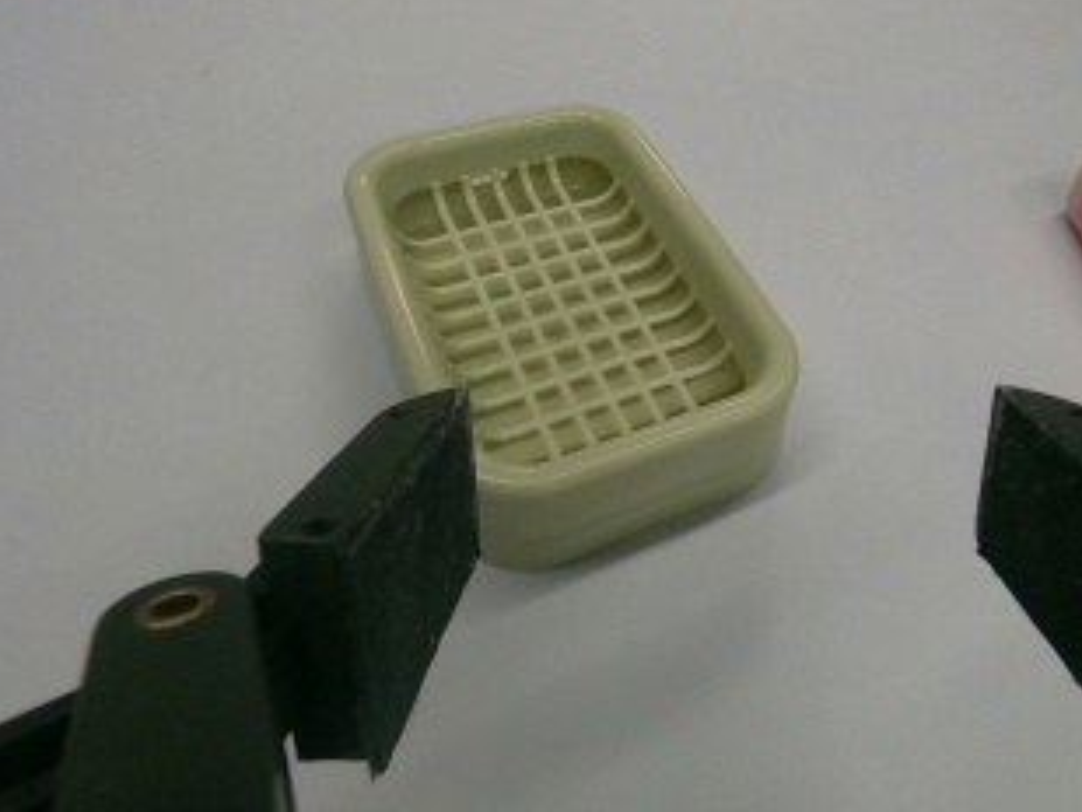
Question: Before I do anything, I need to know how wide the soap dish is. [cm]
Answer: 8.4

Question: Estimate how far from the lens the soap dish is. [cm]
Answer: 20.5

